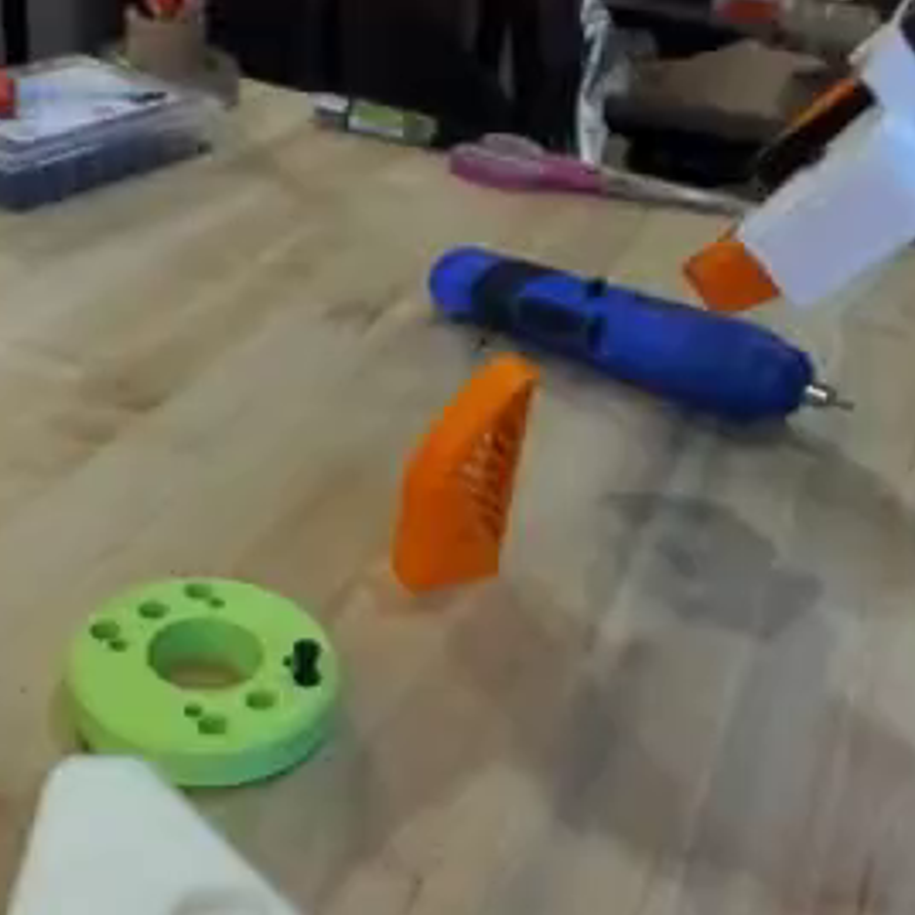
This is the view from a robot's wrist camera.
the blue screwdriver_width ... 4.4 cm
the blue screwdriver overall length ... 22.8 cm
sensor-to-blue screwdriver distance ... 61.2 cm
